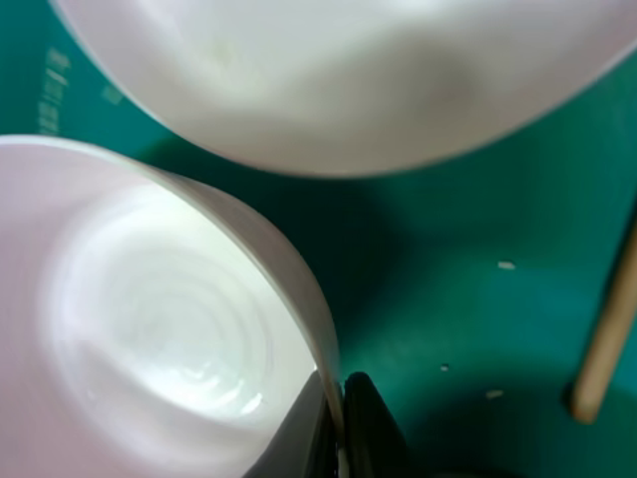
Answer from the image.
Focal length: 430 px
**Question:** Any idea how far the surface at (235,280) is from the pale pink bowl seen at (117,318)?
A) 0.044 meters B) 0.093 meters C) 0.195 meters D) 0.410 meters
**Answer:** A

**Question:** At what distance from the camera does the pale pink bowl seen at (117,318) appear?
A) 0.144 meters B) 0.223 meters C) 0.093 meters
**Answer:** A

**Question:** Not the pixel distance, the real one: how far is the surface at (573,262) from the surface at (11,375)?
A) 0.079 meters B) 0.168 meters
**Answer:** B

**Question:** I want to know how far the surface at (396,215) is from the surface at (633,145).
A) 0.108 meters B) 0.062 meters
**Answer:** B

